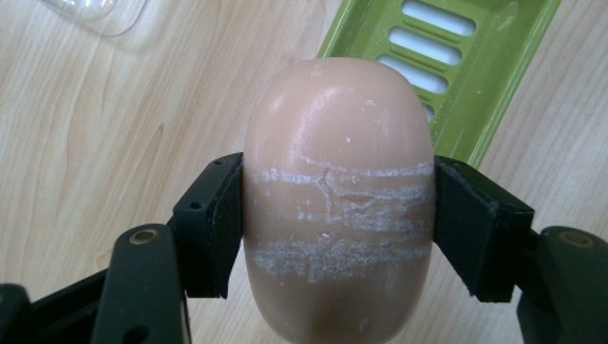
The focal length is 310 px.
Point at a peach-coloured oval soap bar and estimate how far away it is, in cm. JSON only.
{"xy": [339, 177], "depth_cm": 7.4}
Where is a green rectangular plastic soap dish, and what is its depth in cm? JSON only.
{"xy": [459, 45], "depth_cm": 16.4}
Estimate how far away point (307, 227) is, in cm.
7.6
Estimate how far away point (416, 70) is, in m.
0.169
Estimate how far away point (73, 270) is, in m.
0.211
